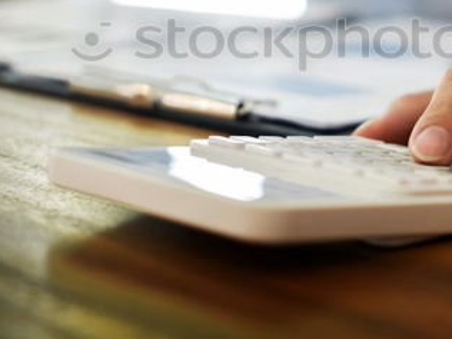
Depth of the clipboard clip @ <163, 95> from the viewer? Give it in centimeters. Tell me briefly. From the viewpoint of this photo, the clipboard clip @ <163, 95> is 72.9 centimeters away.
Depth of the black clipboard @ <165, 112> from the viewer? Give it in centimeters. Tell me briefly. From the viewpoint of this photo, the black clipboard @ <165, 112> is 72.8 centimeters away.
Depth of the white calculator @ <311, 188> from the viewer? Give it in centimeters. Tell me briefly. From the viewpoint of this photo, the white calculator @ <311, 188> is 55.3 centimeters away.
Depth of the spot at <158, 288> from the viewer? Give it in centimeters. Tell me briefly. From the viewpoint of this photo, the spot at <158, 288> is 52.9 centimeters away.
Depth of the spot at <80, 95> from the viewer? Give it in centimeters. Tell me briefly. From the viewpoint of this photo, the spot at <80, 95> is 76.5 centimeters away.
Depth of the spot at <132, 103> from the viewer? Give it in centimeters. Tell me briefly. From the viewpoint of this photo, the spot at <132, 103> is 74.0 centimeters away.
